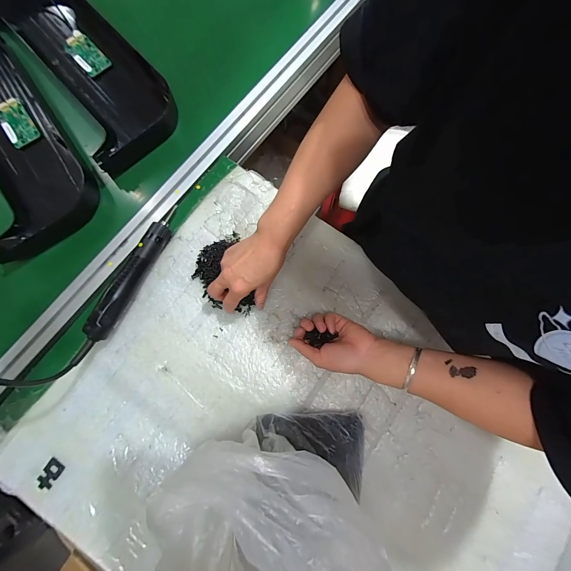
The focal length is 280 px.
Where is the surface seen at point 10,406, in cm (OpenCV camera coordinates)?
(-42.1, 18.5, 42.3)

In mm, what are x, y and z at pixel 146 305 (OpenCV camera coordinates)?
(-221, 32, 440)

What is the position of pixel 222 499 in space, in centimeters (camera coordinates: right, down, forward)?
(-4.5, 15.4, 19.9)

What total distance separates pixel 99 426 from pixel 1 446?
142mm

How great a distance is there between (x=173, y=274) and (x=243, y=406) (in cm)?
23.4

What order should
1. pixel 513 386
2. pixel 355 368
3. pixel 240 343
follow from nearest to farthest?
pixel 513 386 → pixel 355 368 → pixel 240 343

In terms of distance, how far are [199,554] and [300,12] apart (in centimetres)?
114.8

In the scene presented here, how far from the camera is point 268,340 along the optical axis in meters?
0.430

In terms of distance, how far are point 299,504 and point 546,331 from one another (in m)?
0.204

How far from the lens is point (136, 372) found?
1.382ft

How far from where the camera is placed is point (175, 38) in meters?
0.732

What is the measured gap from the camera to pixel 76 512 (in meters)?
0.392

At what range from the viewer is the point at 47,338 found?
17.19 inches

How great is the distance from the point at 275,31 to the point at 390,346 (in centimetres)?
95.6

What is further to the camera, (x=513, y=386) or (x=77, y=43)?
(x=77, y=43)

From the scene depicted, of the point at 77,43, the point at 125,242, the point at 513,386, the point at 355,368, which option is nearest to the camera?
the point at 513,386

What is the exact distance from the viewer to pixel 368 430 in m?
0.397

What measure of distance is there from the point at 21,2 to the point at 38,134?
0.322 m

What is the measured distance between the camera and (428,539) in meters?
0.376

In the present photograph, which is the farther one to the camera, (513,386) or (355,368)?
(355,368)

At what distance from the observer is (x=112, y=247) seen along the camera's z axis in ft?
1.545

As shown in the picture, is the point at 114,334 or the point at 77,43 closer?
the point at 114,334

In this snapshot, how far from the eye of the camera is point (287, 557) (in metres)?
0.183
